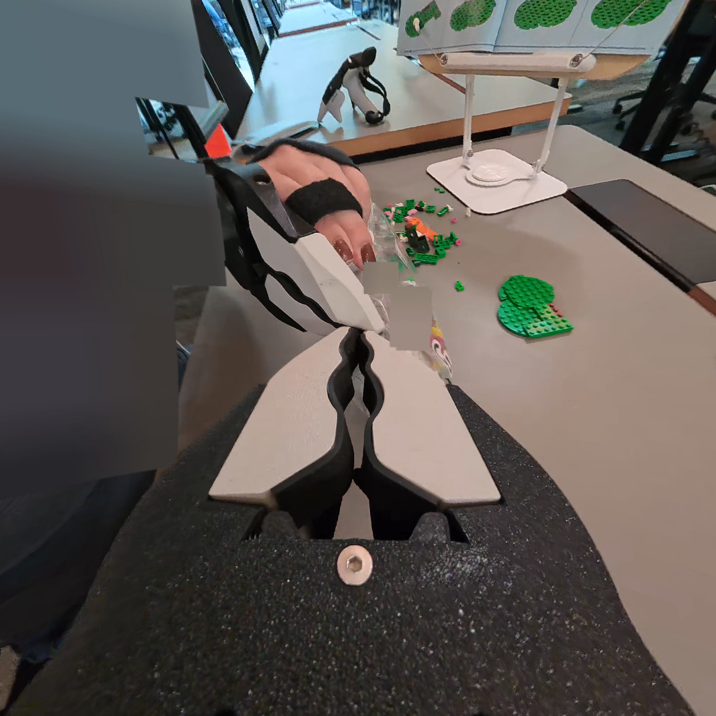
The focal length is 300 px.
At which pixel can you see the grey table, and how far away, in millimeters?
(542, 426), 266 millimeters

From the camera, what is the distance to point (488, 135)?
687mm

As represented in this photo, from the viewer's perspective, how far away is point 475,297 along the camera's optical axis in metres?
0.375

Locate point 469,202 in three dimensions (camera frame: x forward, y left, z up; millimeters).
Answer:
(507, -189, 262)

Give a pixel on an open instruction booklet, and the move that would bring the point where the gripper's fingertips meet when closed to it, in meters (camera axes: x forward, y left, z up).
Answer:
(503,23), offset (0.263, -0.197, 0.443)

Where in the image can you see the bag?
(439, 348)

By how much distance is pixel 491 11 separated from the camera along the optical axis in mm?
401

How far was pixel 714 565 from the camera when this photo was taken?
0.195 metres

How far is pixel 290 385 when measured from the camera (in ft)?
0.307

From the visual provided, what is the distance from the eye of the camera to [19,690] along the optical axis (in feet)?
0.942

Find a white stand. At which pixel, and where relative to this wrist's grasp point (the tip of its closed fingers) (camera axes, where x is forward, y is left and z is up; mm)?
(496, 178), offset (387, -243, 307)

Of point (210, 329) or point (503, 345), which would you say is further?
point (210, 329)

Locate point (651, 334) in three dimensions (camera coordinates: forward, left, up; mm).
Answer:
(309, -302, 24)

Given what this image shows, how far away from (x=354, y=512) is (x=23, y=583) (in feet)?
0.867

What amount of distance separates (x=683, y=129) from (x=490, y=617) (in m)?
3.354

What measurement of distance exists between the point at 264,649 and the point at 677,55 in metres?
2.382

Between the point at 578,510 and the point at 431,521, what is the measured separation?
23.7 cm

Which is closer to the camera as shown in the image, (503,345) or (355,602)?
(355,602)

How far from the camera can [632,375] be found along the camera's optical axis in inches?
11.19

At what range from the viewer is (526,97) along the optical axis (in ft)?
2.204

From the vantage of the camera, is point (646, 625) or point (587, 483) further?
point (587, 483)
